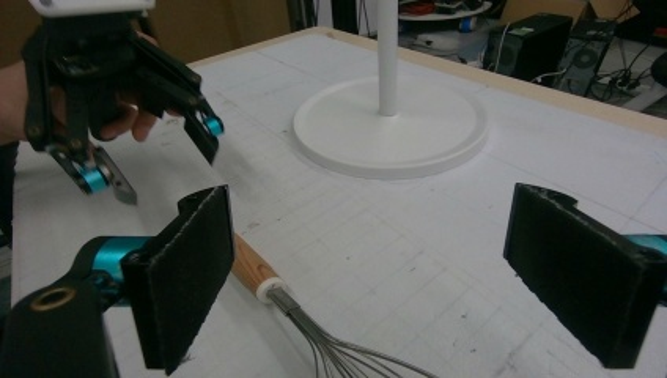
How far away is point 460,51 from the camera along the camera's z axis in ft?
7.803

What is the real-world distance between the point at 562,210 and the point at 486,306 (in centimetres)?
14.4

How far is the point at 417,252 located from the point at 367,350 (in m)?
0.078

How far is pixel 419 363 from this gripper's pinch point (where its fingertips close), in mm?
115

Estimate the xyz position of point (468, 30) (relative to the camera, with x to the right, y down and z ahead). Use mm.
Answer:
(1073, -1255, 2705)

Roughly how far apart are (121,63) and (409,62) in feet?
1.306

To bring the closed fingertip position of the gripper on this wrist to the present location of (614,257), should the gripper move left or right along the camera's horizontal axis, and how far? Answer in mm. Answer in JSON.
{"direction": "right", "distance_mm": 45}

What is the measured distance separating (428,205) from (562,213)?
195 millimetres

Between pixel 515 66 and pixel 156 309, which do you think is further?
pixel 515 66

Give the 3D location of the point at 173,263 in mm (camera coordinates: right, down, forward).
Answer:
(-32, 15, 69)

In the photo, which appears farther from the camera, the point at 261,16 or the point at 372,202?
the point at 261,16

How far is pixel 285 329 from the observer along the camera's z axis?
0.200 m

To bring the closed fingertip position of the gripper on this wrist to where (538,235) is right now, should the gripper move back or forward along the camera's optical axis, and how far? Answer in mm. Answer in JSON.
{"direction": "back", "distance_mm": 26}

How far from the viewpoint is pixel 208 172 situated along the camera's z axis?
33.4 cm

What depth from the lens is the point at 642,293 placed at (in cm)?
6.1

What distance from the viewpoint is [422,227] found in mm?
254

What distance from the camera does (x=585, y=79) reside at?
1.459 metres

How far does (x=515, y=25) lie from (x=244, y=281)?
5.791ft

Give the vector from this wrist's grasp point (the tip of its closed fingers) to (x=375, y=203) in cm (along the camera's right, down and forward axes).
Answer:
(2.5, 0.6, 16.6)

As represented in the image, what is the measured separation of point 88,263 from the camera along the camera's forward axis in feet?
0.227

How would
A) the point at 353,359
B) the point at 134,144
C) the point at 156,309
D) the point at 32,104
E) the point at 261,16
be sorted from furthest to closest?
the point at 261,16 > the point at 134,144 > the point at 32,104 > the point at 353,359 > the point at 156,309

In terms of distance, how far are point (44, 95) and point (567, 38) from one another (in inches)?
76.50

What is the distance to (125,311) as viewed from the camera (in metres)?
0.218

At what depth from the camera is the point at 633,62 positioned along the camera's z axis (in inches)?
76.97

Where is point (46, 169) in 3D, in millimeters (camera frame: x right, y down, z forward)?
(-310, -21, 367)

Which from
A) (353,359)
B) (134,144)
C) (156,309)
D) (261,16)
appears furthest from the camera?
(261,16)

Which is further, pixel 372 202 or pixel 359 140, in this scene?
pixel 359 140
